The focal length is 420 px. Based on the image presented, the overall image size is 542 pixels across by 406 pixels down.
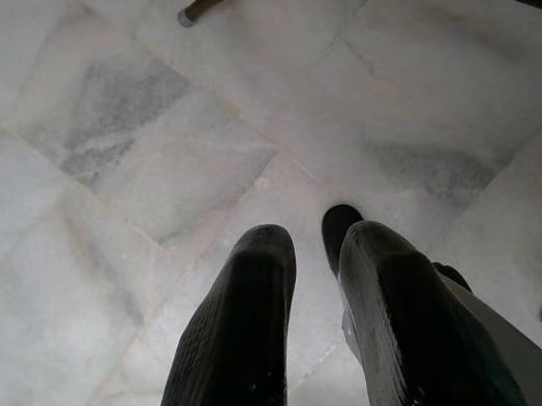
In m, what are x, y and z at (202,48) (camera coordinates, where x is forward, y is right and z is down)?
(0.681, -0.112, -0.252)

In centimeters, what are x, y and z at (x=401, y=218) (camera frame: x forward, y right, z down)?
(63.7, 20.2, 2.4)

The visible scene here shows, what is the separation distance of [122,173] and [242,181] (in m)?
0.206

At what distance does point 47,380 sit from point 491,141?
840 mm

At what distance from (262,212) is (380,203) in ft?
0.608

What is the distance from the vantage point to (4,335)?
0.746 m

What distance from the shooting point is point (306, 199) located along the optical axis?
65.7 centimetres

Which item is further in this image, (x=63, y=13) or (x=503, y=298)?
(x=63, y=13)

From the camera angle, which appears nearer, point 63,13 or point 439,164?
point 439,164

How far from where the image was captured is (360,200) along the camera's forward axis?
2.118 feet

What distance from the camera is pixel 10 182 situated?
0.741 meters

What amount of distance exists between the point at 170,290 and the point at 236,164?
235mm

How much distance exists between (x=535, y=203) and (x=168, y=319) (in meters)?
0.606

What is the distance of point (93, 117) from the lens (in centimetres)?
71.3

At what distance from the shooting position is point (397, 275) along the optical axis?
0.232ft

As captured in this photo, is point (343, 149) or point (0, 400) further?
point (0, 400)

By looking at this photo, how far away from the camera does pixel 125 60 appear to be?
2.307 ft

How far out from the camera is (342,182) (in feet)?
2.129

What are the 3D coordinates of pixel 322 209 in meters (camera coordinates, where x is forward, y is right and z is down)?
(0.653, 0.080, 0.010)

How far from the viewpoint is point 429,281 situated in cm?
6.9

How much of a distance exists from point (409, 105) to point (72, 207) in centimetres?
57.8
